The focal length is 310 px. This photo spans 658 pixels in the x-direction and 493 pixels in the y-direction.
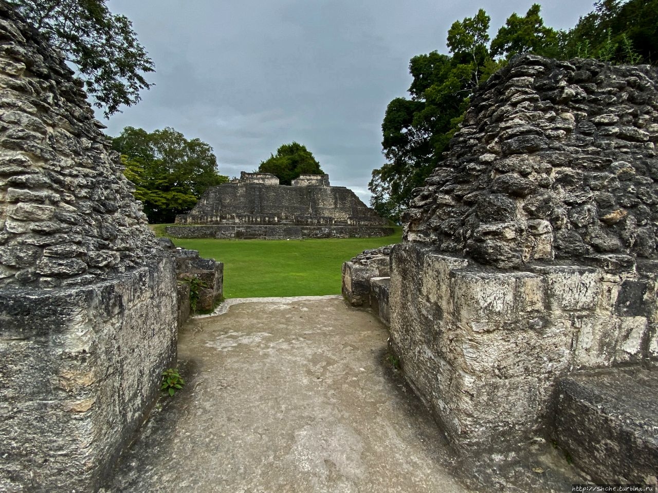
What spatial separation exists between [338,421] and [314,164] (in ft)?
159

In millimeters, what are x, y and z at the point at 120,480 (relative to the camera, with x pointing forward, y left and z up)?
(1817, 1235, -1387)

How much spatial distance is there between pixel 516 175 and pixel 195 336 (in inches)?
155

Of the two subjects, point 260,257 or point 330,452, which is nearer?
point 330,452

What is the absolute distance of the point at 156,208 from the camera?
3161 centimetres

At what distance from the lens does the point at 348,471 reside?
1.92 m

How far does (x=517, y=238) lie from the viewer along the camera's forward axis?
2.05 m

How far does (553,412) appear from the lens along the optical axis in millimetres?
2072

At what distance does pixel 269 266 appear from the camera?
10086 mm

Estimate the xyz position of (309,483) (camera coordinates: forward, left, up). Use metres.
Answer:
(1.84, 0.12, -1.42)

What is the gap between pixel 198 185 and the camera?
111ft

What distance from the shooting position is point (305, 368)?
3178 mm

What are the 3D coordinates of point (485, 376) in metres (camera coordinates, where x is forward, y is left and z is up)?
(1.98, -1.01, -0.84)

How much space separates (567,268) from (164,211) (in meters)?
35.3

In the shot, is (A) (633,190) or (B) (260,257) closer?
(A) (633,190)

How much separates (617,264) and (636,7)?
940 centimetres

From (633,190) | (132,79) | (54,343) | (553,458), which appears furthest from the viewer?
(132,79)

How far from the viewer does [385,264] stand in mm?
6488

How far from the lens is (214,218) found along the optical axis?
26.0 metres

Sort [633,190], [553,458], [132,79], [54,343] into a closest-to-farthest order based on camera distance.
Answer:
[54,343] → [553,458] → [633,190] → [132,79]

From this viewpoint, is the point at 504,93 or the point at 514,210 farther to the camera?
the point at 504,93

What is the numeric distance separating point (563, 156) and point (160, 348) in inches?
141

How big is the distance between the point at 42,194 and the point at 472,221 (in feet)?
8.98
